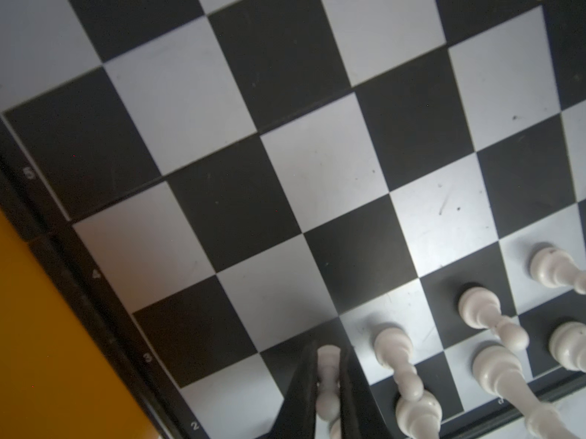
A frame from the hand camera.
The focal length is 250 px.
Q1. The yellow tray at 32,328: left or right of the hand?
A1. left

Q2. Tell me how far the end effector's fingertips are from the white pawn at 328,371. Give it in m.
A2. about 0.006m

